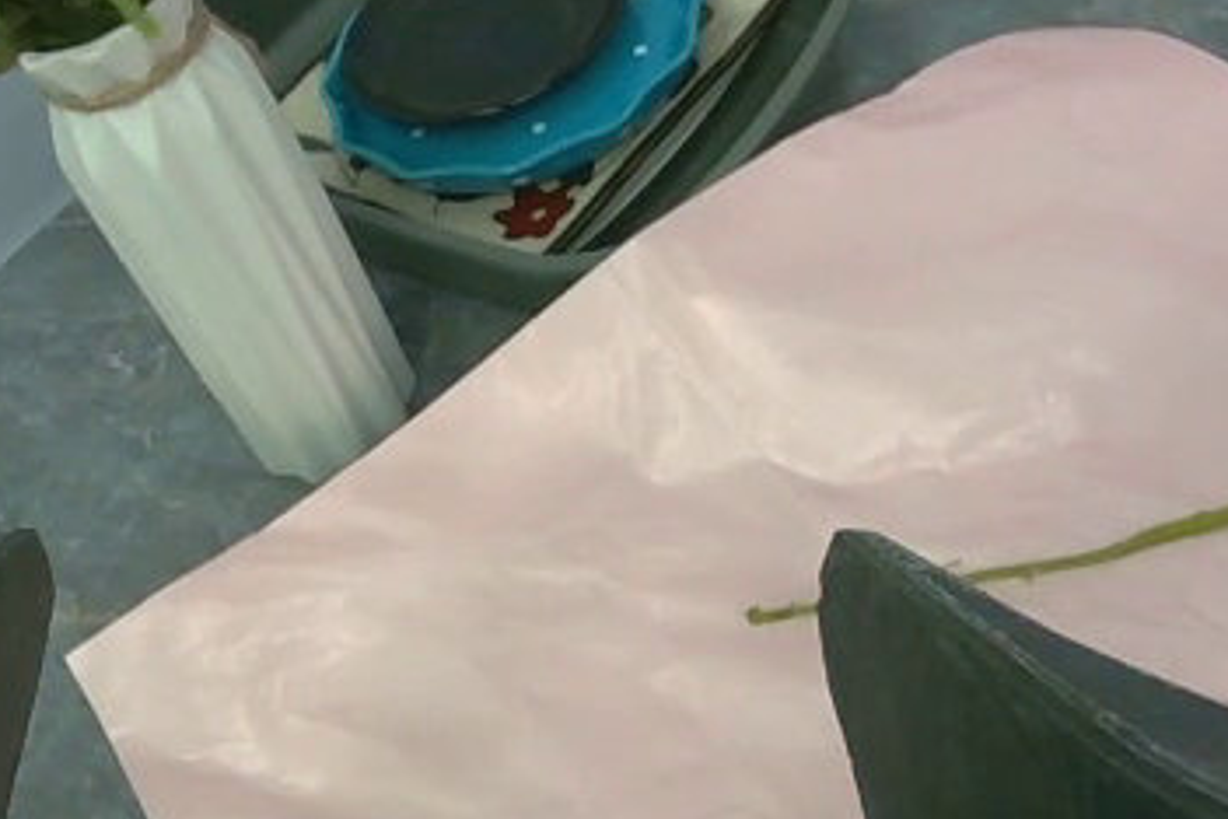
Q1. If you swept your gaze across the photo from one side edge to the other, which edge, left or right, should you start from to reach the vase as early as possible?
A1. left

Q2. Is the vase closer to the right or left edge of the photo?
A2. left

